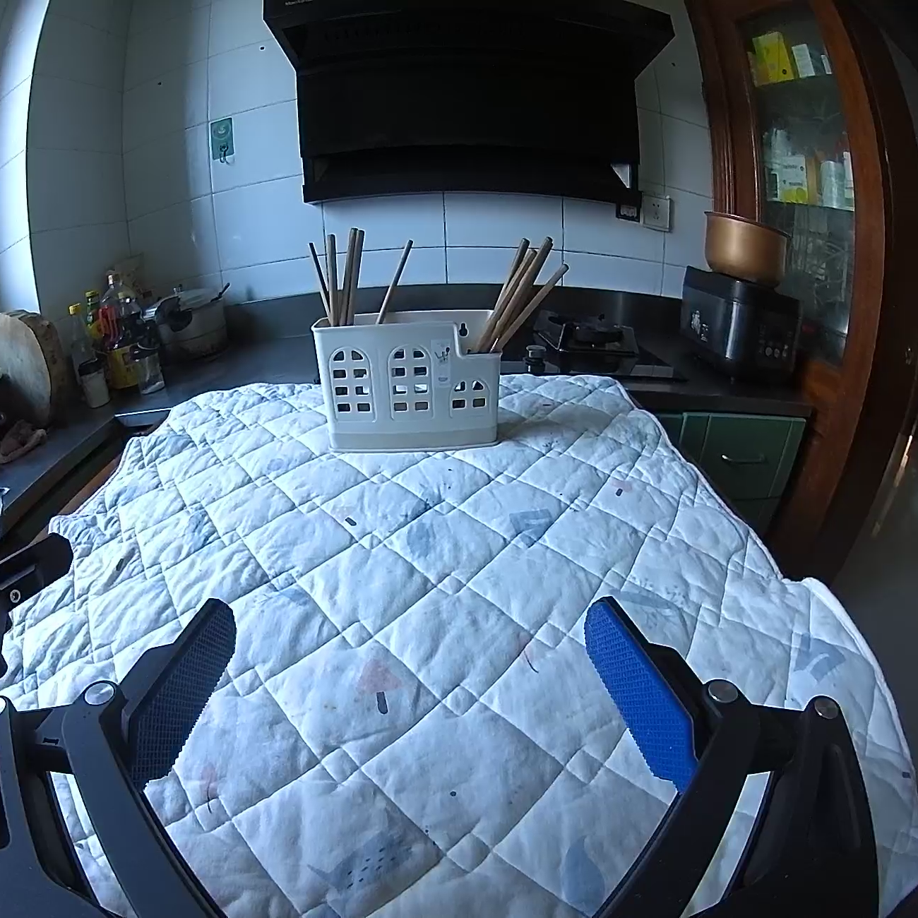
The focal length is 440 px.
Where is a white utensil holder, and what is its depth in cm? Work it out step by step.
Position in the image: (402, 383)
Edges: (322, 385), (498, 377)
Size in the image = sqrt((498 - 322)^2 + (385 - 377)^2) = 176 px
Physical size: about 18.7 cm
Distance = focal length * physical size / size in the image = 440 * 18.7 / 176 = 46.8 cm
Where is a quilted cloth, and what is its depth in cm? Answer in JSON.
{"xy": [409, 737], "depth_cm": 20.3}
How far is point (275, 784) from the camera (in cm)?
17.7
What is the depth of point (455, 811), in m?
0.17
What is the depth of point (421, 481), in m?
0.42
